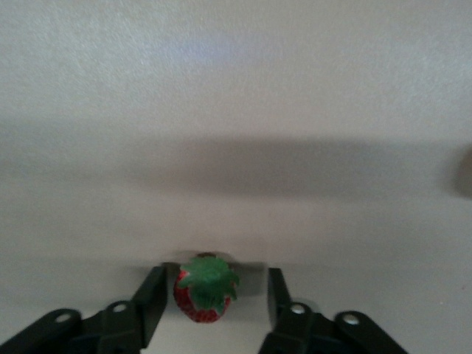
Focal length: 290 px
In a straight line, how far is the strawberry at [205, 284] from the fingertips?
31 millimeters
